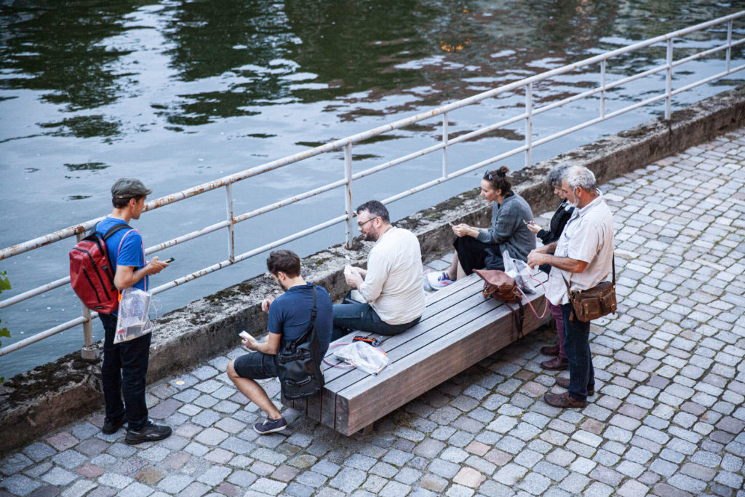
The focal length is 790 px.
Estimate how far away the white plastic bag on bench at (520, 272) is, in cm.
668.9
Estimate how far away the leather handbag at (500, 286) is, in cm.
646.9
